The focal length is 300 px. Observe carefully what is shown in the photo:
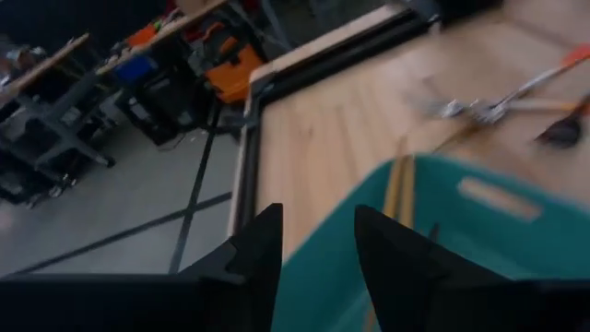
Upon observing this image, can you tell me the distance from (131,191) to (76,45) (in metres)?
1.921

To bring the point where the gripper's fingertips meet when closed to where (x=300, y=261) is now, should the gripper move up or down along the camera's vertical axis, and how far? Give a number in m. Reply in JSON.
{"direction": "down", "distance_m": 0.045}

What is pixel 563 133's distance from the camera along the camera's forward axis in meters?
0.259

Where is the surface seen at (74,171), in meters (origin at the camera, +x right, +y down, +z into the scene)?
(-2.517, 0.034, 3.343)

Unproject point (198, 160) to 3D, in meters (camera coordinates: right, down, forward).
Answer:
(-0.785, -0.072, 2.388)

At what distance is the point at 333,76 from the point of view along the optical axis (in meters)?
0.512

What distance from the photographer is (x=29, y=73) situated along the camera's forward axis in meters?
2.880

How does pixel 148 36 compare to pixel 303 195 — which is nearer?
pixel 303 195

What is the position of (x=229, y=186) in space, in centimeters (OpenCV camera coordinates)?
(-44.4, 11.7, 196.1)

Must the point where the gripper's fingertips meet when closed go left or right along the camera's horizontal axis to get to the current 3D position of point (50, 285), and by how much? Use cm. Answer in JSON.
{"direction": "left", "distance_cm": 3.9}

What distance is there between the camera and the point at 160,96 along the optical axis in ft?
8.547

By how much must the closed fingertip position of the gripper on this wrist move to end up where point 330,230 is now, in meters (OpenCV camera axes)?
(0.014, 0.025, 0.107)

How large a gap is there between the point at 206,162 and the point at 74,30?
291.7 centimetres

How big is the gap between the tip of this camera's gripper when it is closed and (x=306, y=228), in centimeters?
21.2

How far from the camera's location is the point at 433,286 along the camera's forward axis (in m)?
0.058

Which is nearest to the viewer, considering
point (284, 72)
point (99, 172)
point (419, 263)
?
point (419, 263)

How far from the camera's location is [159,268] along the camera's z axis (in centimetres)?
171.5

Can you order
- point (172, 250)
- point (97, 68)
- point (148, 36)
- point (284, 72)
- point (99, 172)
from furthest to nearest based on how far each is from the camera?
point (99, 172)
point (97, 68)
point (148, 36)
point (172, 250)
point (284, 72)

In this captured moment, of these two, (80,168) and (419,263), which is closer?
(419,263)

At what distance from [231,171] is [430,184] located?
1.935 meters

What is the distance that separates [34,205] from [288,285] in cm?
437.2

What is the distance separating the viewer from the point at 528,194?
16.4 cm

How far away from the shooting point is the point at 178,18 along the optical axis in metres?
2.464

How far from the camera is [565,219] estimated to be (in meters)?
0.153

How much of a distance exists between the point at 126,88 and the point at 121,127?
1292mm

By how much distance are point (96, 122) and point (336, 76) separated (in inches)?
157.72

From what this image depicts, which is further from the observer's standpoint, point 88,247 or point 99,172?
point 99,172
